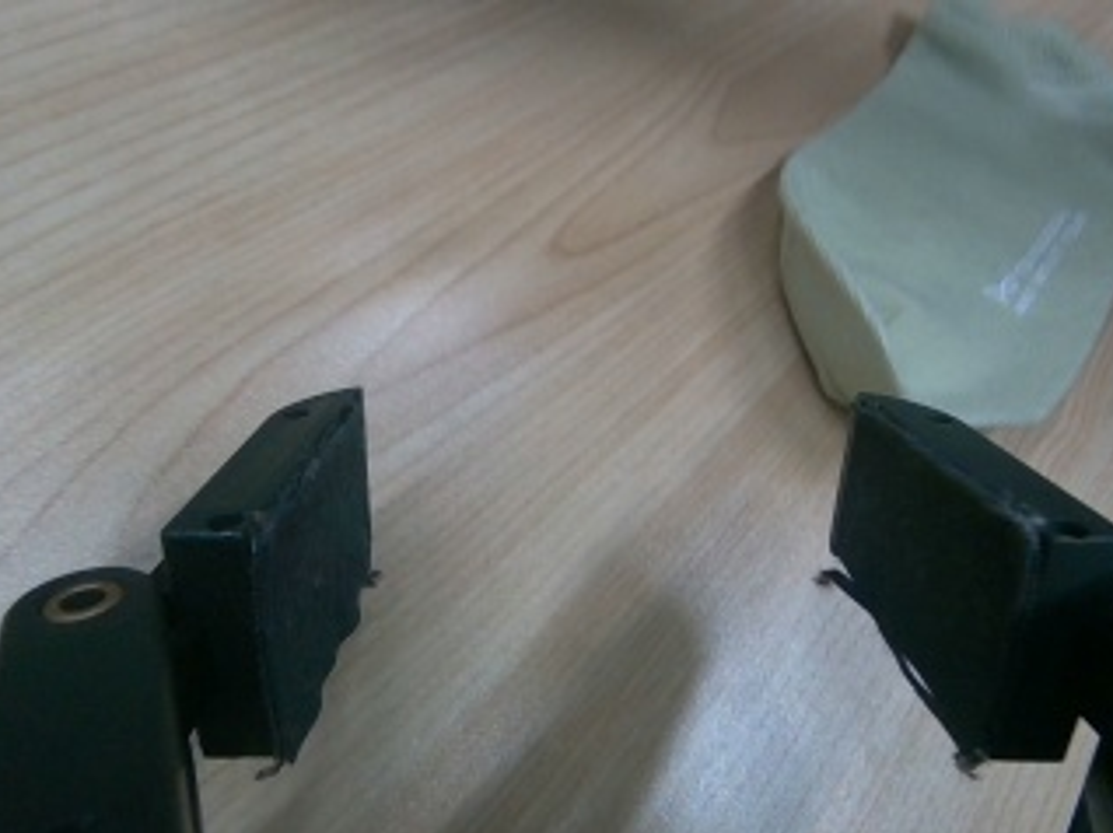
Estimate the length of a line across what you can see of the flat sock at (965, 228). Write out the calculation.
Physical size ≈ 7.8 cm
Edges: (830, 126), (1101, 331)
Size in the image = √((1101 - 830)² + (331 - 126)²) = 340 px
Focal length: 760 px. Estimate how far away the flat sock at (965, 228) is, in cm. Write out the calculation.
Distance = focal length · physical size / size in the image = 760 · 7.8 / 340 = 17.4 cm
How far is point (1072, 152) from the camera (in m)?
0.20
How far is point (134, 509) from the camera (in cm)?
10.3
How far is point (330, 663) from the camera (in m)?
0.08
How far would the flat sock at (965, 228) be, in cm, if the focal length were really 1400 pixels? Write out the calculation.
Distance = focal length · physical size / size in the image = 1400 · 7.8 / 340 = 32.1 cm
